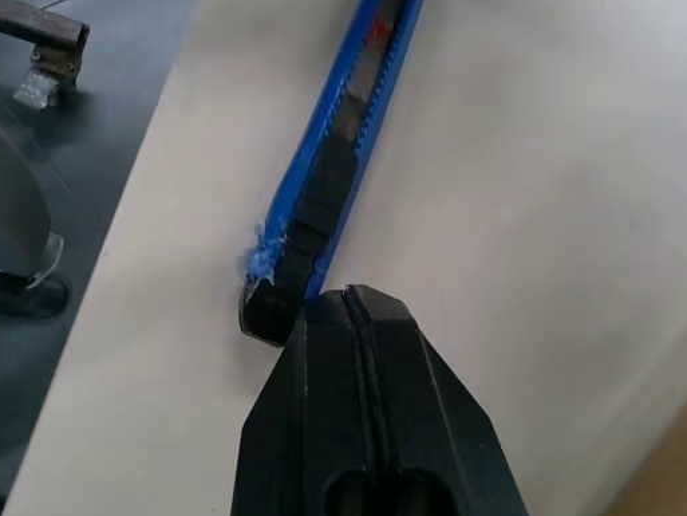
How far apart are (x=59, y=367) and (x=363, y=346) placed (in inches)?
2.34

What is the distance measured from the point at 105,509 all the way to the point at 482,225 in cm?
10.1

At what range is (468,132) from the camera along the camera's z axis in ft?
0.44

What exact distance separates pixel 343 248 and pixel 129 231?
0.04 meters

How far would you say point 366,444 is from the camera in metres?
0.06

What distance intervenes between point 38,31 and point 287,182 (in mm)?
801

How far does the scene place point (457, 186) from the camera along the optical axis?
0.428ft

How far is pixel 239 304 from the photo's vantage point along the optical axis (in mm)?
106

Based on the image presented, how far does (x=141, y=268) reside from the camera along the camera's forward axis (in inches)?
4.02

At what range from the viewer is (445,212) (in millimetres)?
127

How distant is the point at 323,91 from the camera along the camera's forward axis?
122 mm

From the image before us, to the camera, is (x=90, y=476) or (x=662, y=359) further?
(x=662, y=359)

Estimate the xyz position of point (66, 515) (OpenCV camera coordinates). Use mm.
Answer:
(-49, 45, 90)

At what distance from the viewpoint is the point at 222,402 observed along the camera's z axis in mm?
102

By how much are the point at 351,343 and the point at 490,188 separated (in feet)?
0.25

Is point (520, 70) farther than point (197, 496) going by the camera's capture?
Yes

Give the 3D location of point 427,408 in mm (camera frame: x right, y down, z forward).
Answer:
(10, 18, 66)

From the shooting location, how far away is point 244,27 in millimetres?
120

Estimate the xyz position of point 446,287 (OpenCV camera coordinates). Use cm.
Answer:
(2.4, 0.7, 12.3)

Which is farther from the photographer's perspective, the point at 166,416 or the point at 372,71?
the point at 372,71

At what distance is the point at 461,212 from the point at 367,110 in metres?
0.03
